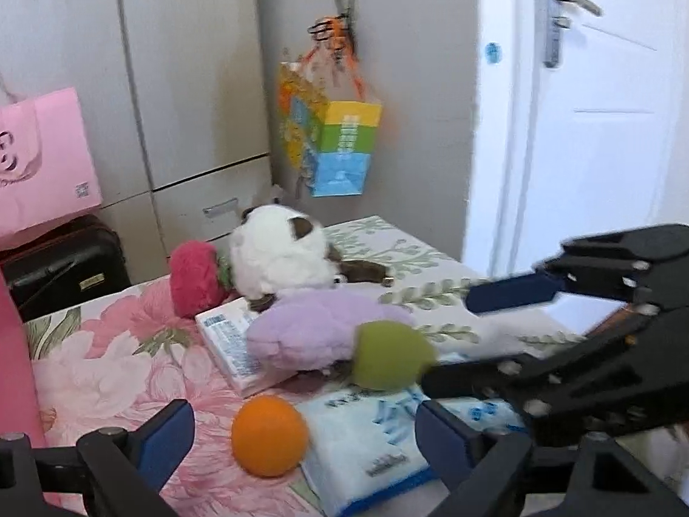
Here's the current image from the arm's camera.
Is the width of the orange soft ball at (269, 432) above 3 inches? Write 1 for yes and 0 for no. 0
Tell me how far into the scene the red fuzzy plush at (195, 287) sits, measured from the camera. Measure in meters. Roughly 0.33 meters.
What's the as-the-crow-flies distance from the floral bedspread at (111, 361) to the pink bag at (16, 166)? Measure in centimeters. The distance is about 62 centimeters.
